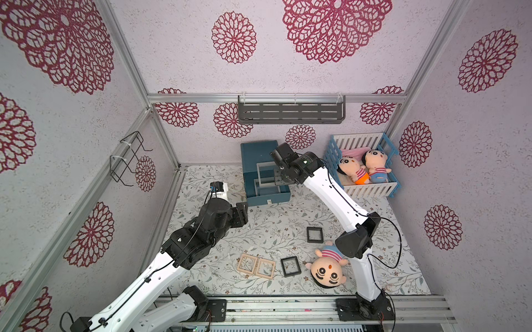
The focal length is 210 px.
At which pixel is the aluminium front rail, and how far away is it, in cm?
(242, 311), 76.6 cm
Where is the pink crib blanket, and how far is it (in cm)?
(359, 152), 114.0 cm
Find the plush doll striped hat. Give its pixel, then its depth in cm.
(325, 269), 76.4 cm
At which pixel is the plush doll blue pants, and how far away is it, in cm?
(375, 160), 103.9 cm
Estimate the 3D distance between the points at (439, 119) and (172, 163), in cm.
132.0
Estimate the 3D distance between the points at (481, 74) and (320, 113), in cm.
52.6
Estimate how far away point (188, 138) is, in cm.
113.7
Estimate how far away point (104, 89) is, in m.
0.720
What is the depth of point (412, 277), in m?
0.834
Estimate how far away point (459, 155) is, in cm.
72.9
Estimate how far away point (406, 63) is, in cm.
86.0
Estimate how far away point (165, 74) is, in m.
0.882
